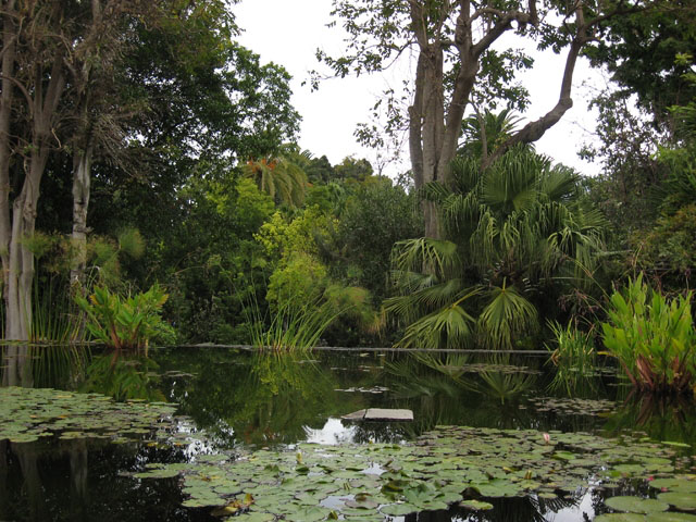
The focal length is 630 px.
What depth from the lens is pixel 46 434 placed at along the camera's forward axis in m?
3.33

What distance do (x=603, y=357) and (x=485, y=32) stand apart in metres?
6.37

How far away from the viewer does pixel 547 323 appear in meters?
9.20

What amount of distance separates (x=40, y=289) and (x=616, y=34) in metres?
12.6

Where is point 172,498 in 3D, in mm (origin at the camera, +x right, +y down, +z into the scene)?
(-661, 895, 2379)

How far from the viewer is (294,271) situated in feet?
38.0

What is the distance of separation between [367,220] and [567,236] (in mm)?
4763

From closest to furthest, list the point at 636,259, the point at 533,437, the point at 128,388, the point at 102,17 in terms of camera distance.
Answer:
1. the point at 533,437
2. the point at 128,388
3. the point at 636,259
4. the point at 102,17

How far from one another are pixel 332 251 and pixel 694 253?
7.57m

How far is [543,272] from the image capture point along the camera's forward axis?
922 centimetres

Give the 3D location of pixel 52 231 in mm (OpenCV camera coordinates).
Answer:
(-4929, -499, 10547)

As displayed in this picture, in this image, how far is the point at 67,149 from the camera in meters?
8.81

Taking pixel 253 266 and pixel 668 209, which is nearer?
pixel 668 209

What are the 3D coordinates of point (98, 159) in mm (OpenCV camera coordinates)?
(-3954, -1611, 10008)

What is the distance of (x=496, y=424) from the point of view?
151 inches

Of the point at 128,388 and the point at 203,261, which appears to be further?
the point at 203,261

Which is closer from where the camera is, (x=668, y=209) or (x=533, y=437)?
(x=533, y=437)

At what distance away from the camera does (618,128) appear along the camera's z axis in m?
11.5

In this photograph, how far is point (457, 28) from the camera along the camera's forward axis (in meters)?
11.3

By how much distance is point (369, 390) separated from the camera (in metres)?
5.18

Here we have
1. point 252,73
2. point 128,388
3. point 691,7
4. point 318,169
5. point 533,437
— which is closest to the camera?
point 533,437

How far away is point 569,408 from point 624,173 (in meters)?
8.16

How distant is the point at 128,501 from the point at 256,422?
62.0 inches
